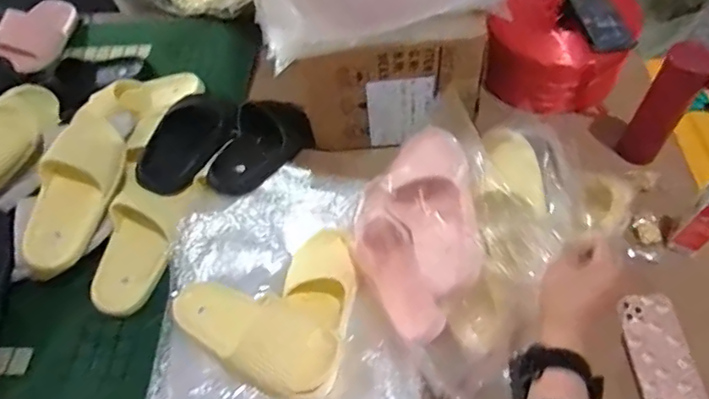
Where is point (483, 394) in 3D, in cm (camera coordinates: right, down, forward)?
(17.1, 25.7, 67.9)

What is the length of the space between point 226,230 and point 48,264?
9.87 inches

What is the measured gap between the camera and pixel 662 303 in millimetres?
714

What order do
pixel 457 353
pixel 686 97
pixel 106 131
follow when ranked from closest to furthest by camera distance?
1. pixel 457 353
2. pixel 686 97
3. pixel 106 131

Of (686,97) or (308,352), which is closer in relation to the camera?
(308,352)

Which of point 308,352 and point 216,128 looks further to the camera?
point 216,128

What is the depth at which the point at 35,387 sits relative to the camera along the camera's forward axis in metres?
0.737

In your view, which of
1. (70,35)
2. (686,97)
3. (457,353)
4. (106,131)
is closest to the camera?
(457,353)

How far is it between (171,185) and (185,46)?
0.404 metres

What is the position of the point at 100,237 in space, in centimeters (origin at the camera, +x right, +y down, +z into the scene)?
(-37.9, 5.6, 78.2)

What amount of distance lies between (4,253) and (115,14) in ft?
2.007

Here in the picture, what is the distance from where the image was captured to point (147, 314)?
76.7cm

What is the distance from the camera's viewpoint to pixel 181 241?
769mm

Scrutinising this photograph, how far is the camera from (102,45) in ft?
3.573

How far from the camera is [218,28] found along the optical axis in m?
1.084

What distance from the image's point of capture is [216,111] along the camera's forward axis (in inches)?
33.59

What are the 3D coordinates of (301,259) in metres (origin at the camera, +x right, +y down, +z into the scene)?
(-0.076, 0.086, 0.739)

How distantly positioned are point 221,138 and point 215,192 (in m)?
0.089

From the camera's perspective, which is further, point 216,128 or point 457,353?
point 216,128

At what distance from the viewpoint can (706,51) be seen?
2.266 feet

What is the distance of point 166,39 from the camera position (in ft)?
3.639

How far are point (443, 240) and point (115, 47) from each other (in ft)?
2.781

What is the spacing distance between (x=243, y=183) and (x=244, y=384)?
31.3 cm
